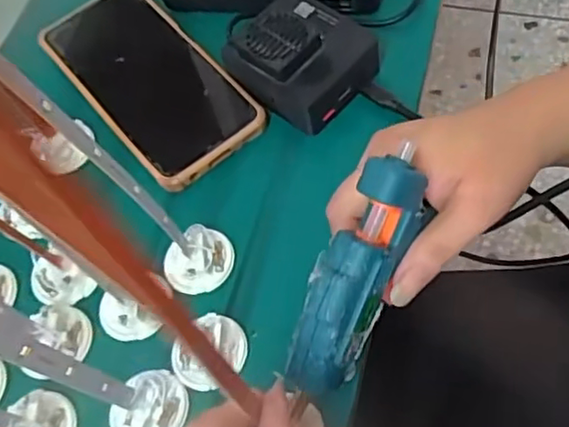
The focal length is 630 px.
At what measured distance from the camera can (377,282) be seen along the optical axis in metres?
0.28

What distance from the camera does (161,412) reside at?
0.33 meters

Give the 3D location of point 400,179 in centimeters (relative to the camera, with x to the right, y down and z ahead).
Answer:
(5.1, -1.5, 26.8)

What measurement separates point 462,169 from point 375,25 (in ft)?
0.58

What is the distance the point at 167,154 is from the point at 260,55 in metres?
0.08

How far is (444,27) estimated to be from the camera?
1336 mm

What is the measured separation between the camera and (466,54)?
4.246 ft

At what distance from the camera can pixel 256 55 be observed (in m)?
0.38

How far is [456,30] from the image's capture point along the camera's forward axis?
4.367 ft

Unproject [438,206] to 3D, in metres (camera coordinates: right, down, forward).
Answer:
(0.078, -0.004, 0.308)

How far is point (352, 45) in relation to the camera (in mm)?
387

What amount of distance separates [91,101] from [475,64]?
3.389 feet

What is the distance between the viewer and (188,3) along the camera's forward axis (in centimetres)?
45.6

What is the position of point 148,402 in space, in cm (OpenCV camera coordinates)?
(-6.5, 9.2, 32.8)

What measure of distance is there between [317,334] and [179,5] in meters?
0.28

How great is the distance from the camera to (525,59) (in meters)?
1.26

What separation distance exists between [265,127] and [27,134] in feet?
0.47

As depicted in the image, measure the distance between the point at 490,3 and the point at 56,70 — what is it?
114.1 centimetres
